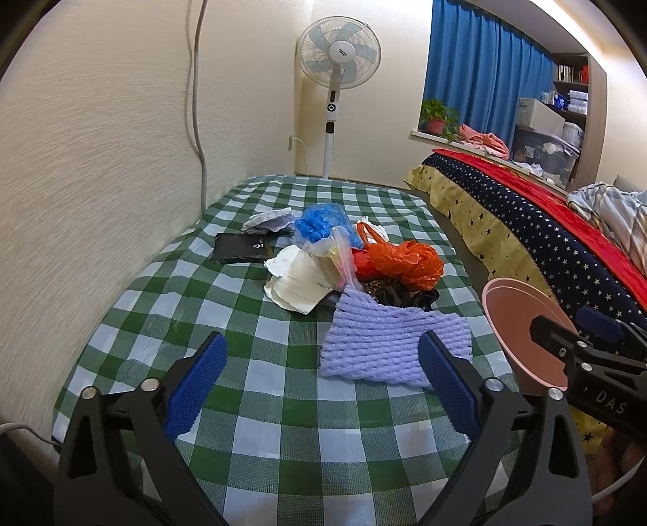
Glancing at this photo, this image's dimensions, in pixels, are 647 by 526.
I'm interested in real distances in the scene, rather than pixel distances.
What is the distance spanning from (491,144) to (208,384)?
2089 millimetres

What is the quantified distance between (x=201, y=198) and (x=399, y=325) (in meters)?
0.409

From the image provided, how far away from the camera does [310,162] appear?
1.560 meters

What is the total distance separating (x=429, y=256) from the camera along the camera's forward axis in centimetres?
25.4

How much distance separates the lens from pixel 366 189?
0.610m

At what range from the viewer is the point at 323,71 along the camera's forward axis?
1.008m

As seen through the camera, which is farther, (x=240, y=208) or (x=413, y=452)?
(x=240, y=208)

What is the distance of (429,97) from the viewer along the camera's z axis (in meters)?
1.715

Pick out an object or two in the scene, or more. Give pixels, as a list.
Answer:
- lilac foam net (394, 344)

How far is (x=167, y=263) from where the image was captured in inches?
10.76

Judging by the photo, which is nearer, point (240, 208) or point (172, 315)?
point (172, 315)

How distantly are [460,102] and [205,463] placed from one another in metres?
2.662

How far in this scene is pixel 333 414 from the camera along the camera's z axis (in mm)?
171

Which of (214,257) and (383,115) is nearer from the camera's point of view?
(214,257)

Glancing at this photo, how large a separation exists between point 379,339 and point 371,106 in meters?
1.562

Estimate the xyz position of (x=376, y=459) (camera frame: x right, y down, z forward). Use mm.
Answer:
(38, 142, 139)

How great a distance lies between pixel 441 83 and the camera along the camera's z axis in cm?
162.5

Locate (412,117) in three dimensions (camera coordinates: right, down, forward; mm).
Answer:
(583, -968, 1356)
